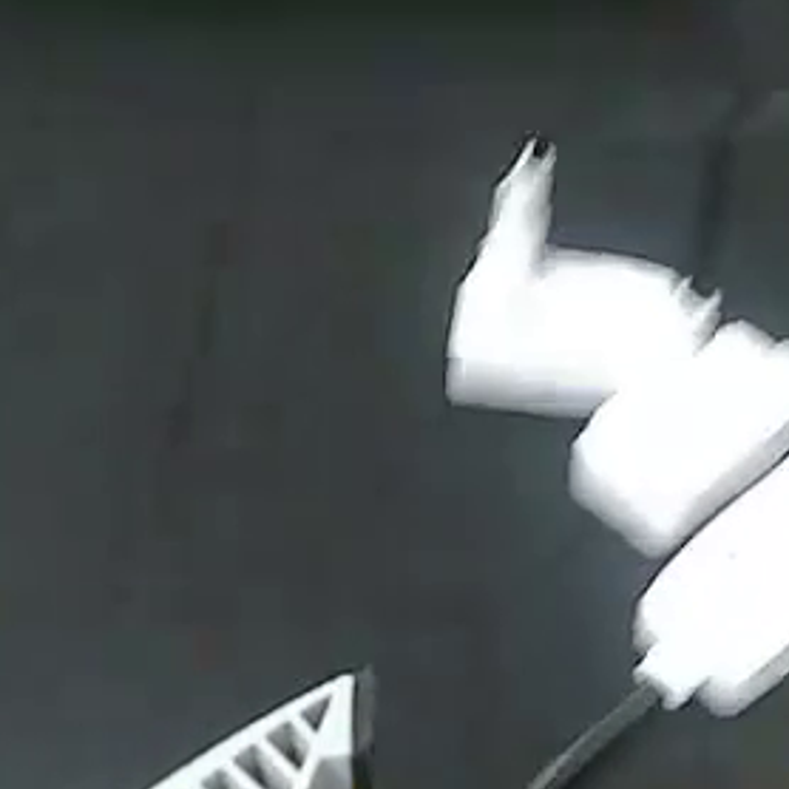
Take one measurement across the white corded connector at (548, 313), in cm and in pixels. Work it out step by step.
Real size ~ 4.8 cm
Edges: (463, 404), (604, 256)
Apparent size = sqrt((604 - 463)**2 + (404 - 256)**2) = 204 px
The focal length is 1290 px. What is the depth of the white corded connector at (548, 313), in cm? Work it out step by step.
Distance from the camera = focal length * real size / apparent size = 1290 * 4.8 / 204 = 30.4 cm
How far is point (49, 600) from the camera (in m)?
0.273
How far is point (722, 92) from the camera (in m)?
0.370
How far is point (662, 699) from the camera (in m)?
0.256
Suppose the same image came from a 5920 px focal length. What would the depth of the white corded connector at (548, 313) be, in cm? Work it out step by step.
Distance from the camera = focal length * real size / apparent size = 5920 * 4.8 / 204 = 139.3 cm
